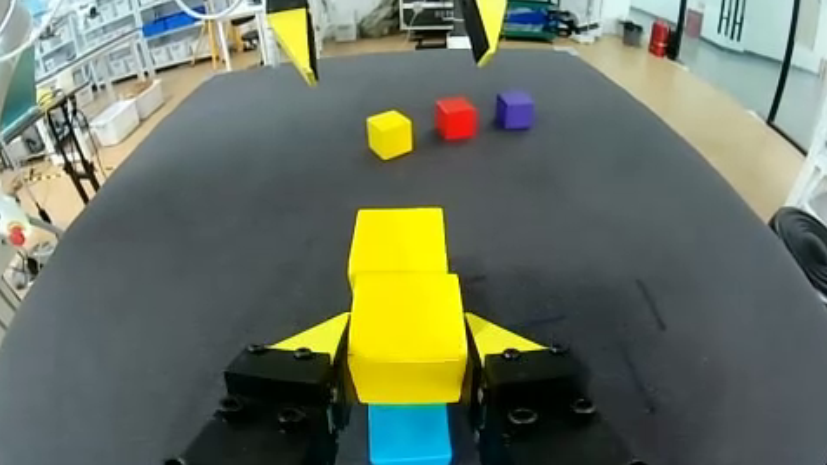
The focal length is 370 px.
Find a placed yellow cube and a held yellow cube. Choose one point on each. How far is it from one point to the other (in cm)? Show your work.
Placed yellow cube: at (398, 245), depth ≈ 11.3 cm
Held yellow cube: at (405, 335), depth ≈ 8.4 cm
Difference in the image plane ≈ 1.8 cm
Depth difference = 11.3 - 8.4 = 2.9 cm
Distance = √(difference in the image plane² + depth difference²) = √(1.8² + 2.9²) = 3.4 cm
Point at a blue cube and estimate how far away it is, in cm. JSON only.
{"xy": [412, 436], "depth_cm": 11.2}
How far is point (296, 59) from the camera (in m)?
0.16
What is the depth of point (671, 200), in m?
0.26
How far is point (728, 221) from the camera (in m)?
0.24
